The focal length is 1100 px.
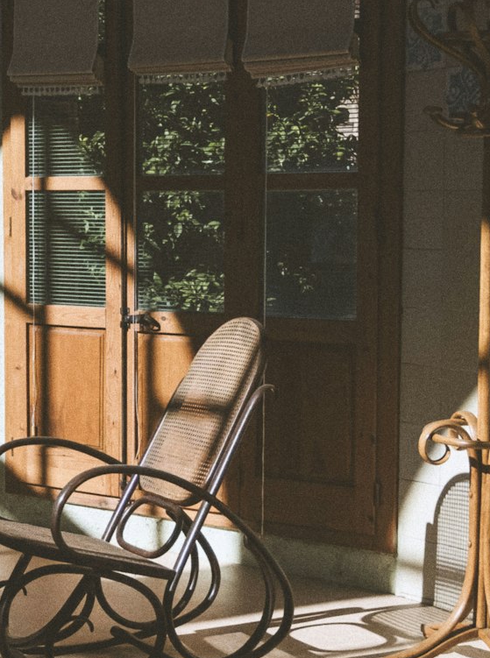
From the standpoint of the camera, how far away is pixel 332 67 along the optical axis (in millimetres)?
4192

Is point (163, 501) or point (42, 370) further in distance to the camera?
point (42, 370)

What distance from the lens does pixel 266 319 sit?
14.8ft

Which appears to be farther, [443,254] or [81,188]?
[81,188]

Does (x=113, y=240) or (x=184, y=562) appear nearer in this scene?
(x=184, y=562)

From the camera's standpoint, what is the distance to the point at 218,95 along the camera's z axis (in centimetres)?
451

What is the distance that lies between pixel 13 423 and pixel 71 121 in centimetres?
142

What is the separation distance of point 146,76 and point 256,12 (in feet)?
1.89

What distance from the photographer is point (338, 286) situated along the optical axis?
14.3 ft

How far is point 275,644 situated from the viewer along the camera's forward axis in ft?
12.0

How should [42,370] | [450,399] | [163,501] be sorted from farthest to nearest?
[42,370] → [450,399] → [163,501]

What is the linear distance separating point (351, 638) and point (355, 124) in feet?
6.24

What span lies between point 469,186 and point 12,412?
2373 millimetres

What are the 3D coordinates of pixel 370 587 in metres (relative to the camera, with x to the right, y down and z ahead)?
(0.49, 1.02, 4.42)

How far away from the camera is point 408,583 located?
4323mm

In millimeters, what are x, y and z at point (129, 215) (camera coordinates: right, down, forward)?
(-498, -491, 4710)

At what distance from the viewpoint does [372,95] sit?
4186mm

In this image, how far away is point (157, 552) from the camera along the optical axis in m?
3.78

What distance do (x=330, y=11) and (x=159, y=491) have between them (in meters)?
1.91

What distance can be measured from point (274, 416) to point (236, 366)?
804 mm

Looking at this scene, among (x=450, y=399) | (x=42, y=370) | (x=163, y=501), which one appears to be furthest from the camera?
(x=42, y=370)

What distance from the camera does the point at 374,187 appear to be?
422 cm

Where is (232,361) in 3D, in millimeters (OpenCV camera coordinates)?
(-43, 111, 3793)
